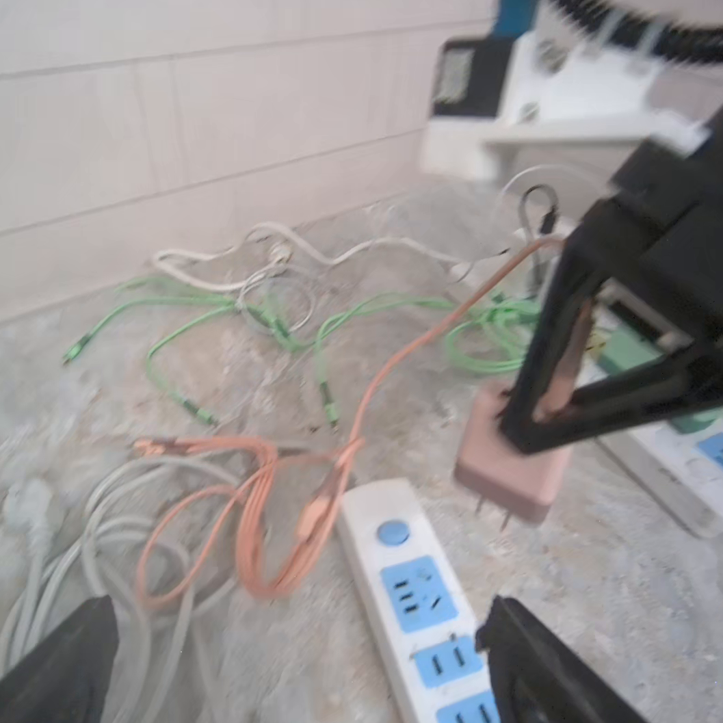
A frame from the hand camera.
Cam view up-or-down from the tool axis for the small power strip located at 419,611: down
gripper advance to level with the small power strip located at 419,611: 103mm
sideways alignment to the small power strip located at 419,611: right 64mm
